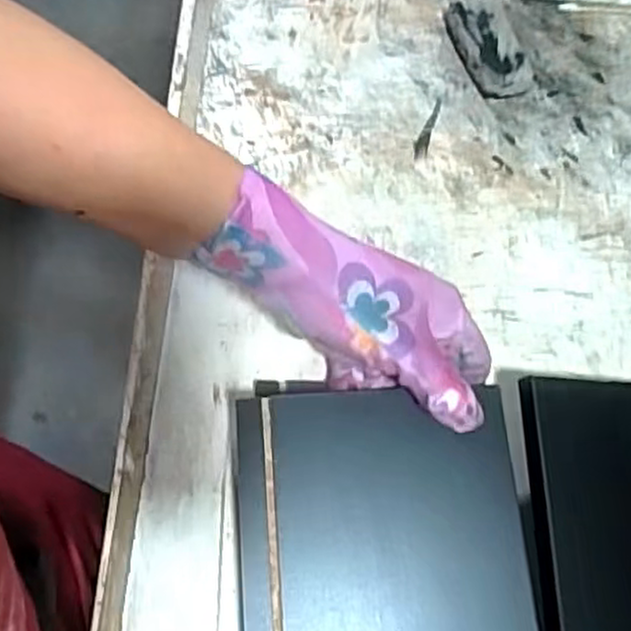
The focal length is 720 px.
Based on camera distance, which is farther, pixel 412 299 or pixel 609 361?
pixel 609 361

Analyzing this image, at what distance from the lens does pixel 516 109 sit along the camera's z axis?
45.8 centimetres

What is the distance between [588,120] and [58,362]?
1094 mm

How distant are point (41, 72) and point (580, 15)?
1.221 feet

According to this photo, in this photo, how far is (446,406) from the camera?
1.129 ft

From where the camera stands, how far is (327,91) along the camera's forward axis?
457 millimetres

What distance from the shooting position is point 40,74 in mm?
270

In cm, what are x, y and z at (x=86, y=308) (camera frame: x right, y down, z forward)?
(-44.3, -1.8, 135.6)

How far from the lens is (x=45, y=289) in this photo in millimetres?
1377

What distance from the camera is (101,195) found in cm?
29.4

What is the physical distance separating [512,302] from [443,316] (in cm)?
9.3

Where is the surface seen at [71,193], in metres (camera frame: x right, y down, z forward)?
(-0.104, -0.052, 0.295)

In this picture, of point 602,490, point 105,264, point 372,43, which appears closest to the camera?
point 372,43

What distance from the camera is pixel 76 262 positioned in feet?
4.604

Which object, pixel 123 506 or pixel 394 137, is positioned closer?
pixel 123 506

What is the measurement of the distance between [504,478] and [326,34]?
0.300 metres

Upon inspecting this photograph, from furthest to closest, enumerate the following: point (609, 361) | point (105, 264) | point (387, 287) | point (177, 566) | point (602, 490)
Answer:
point (105, 264) > point (602, 490) > point (609, 361) > point (177, 566) > point (387, 287)

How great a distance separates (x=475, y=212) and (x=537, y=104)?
89 mm

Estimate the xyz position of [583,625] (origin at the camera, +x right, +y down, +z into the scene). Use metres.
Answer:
(0.169, 0.195, 0.487)

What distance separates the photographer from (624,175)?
1.477ft

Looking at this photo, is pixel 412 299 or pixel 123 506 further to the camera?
pixel 123 506

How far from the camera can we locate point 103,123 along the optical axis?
0.281m

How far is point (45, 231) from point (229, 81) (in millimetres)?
1098
